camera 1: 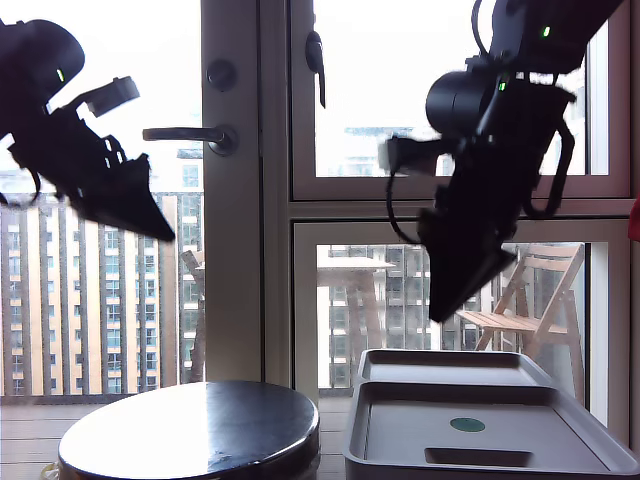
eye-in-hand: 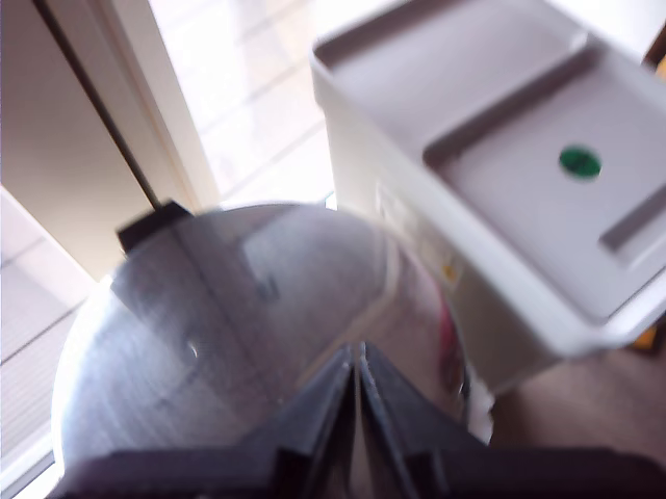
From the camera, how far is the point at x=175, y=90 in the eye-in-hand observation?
roughly 51.2 centimeters

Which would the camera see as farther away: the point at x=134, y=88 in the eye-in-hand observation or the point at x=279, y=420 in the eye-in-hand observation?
the point at x=134, y=88 in the eye-in-hand observation

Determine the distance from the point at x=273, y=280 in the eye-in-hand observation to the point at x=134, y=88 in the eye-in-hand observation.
roughly 22.9 centimeters

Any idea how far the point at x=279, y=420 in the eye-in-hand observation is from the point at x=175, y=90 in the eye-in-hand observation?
roughly 50.3 centimeters

